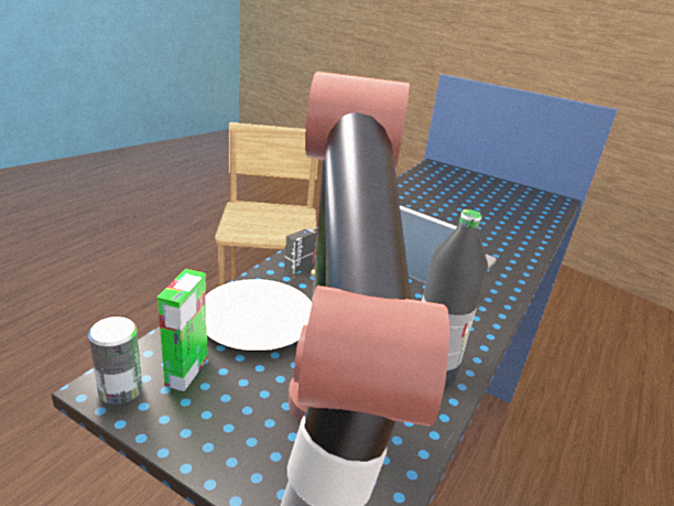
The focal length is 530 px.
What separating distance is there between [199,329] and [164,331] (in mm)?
72

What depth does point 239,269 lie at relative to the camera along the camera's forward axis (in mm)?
2919

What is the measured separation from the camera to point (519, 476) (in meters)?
1.90

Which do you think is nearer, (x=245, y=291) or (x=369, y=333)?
(x=369, y=333)

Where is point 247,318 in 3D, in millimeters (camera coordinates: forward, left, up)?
(1016, 174, -126)

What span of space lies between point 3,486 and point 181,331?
1.35 meters

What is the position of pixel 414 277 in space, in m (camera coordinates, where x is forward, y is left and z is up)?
(1.211, -0.179, -0.056)

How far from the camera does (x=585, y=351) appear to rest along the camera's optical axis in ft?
8.51

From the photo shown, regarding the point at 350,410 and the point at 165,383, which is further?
the point at 165,383

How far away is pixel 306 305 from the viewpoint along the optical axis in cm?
104.4

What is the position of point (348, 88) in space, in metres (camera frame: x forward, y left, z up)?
(0.521, -0.011, 0.162)

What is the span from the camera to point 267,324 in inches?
39.56

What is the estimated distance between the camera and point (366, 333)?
354 mm

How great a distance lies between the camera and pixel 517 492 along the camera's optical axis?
6.034 feet

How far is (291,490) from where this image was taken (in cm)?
41.3

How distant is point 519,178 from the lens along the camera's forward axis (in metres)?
1.85

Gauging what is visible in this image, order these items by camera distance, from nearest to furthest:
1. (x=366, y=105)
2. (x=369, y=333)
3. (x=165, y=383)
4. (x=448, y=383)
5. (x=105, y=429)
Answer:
(x=369, y=333), (x=366, y=105), (x=105, y=429), (x=165, y=383), (x=448, y=383)

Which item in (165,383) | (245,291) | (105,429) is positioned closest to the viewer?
(105,429)

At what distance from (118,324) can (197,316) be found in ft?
0.38

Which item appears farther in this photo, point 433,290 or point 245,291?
point 245,291

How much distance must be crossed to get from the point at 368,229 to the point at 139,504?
1.61m

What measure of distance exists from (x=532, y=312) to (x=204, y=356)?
1485 millimetres

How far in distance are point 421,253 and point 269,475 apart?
0.58 metres
